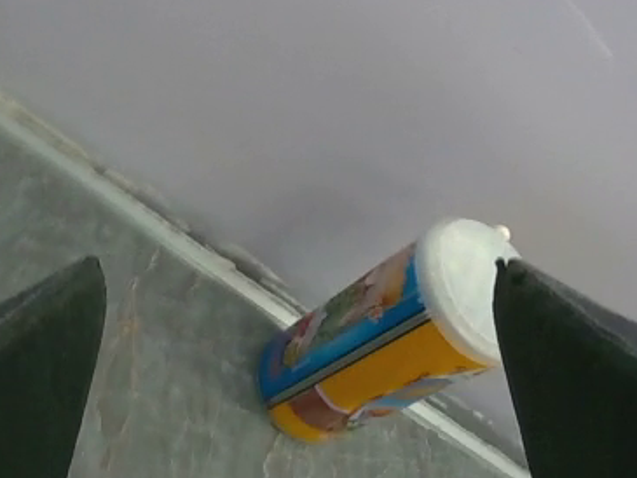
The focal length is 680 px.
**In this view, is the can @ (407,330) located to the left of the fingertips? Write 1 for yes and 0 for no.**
0

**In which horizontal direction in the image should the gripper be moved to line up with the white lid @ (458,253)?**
right

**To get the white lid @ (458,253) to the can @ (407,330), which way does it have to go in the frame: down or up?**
down

